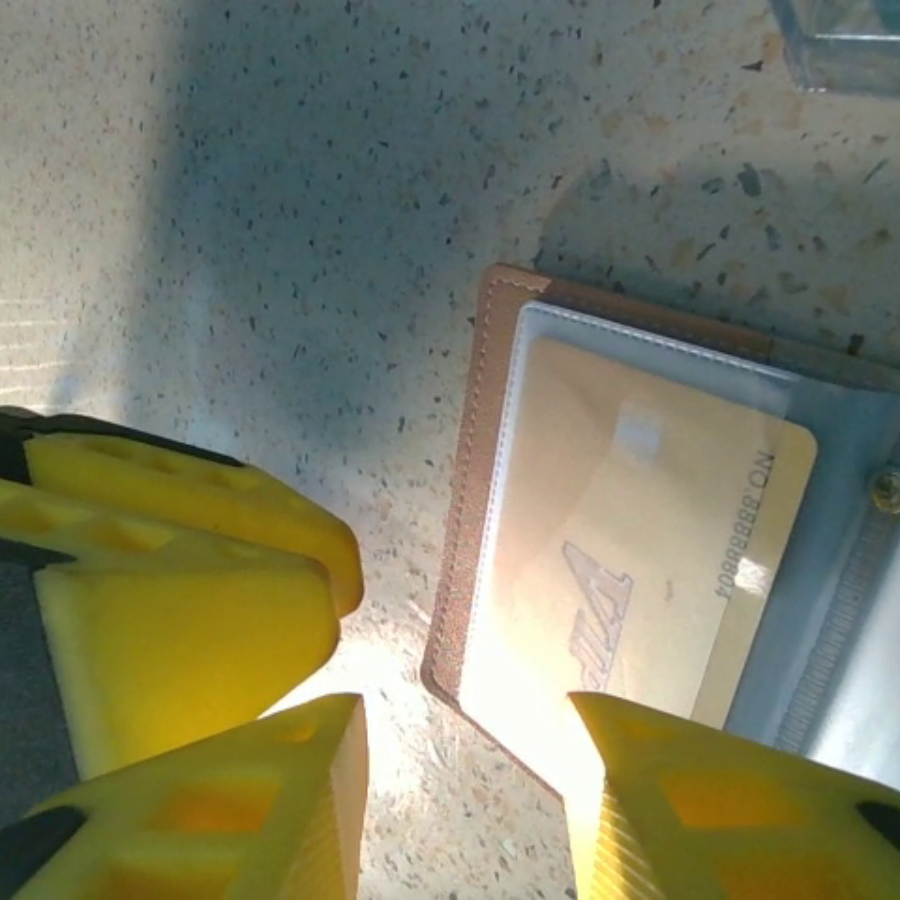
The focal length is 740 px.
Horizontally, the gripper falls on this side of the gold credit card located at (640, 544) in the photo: left
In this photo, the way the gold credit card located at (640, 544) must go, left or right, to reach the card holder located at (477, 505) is left.
